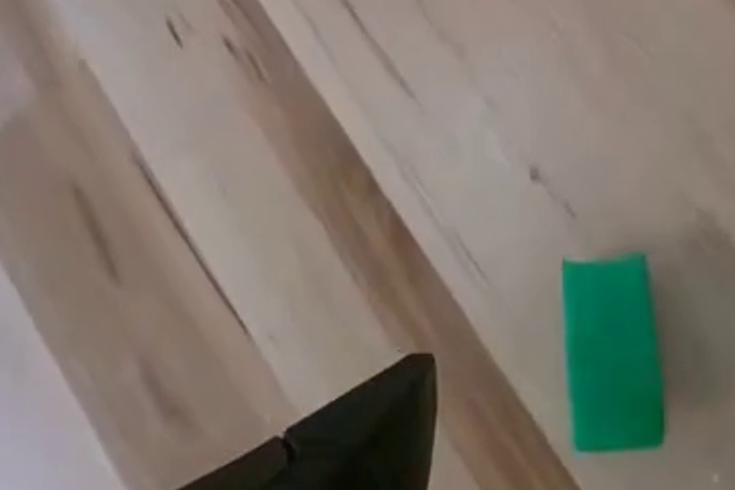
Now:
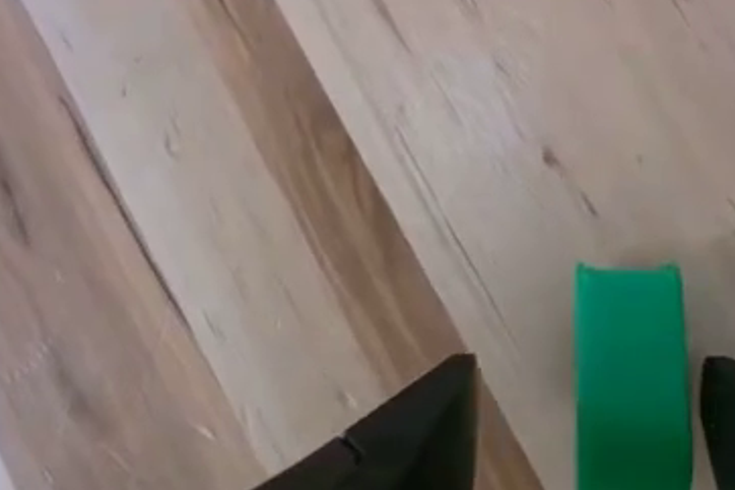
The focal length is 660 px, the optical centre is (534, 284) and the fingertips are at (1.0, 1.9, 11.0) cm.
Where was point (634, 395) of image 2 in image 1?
[614, 359]
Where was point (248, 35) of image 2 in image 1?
[282, 96]
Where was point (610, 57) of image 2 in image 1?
[577, 88]
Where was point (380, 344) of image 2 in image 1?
[408, 339]
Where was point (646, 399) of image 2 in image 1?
[624, 362]
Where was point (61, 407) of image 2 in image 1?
[154, 412]
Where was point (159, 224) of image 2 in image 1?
[221, 255]
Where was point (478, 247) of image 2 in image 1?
[482, 253]
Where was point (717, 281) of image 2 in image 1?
[682, 263]
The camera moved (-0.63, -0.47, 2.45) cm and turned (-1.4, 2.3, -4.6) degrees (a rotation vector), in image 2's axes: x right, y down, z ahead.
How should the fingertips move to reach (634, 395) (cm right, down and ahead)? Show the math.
In image 1: (614, 359)
Lens distortion: small
With the camera's turn undone = (614, 359) rotated by (1.4, -2.3, 4.6) degrees = (582, 348)
Parallax in x = 582 − 634 = -52 px
Pixels from centre = 582 − 534 = 48 px
Depth = (focal length × move right − pixels from centre × move ahead) ÷ parallax = (660 × (-0.63) − 48 × 2.45) ÷ (-52) = (-415.8 − 117.6) ÷ (-52) = -533.4 ÷ (-52) = 10.3 cm
Right of the camera = (x − centre x) × depth ÷ focal length = (634 − 534) × 10.3 ÷ 660 = 1.6 cm
Down from the camera = (y − centre y) × depth ÷ focal length = (395 − 284) × 10.3 ÷ 660 = 1.7 cm
Offset = (right, down, depth) − fingertips = (1.6, 1.7, 10.3) − (1.0, 1.9, 11.0) = (0.6, -0.2, -0.7) cm
Would closing now pinch that exact spot? yes
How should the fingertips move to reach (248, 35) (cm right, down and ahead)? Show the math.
In image 1: (282, 96)
Lens distortion: small
With the camera's turn undone = (282, 96) rotated by (1.4, -2.3, 4.6) degrees = (266, 54)
Parallax in y = 54 − 35 = 19 px
Pixels from centre = 54 − 284 = -230 px
Depth = (focal length × move down − pixels from centre × move ahead) ÷ parallax = (660 × (-0.47) − (-230) × 2.45) ÷ 19 = (-310.2 − (-563.5)) ÷ 19 = 253.3 ÷ 19 = 13.3 cm
Right of the camera = (x − centre x) × depth ÷ focal length = (248 − 534) × 13.3 ÷ 660 = -5.8 cm
Down from the camera = (y − centre y) × depth ÷ focal length = (35 − 284) × 13.3 ÷ 660 = -5.0 cm
Offset = (right, down, depth) − fingertips = (-5.8, -5.0, 13.3) − (1.0, 1.9, 11.0) = (-6.8, -6.9, 2.3) cm
Would closing now pinch that exact spot? no
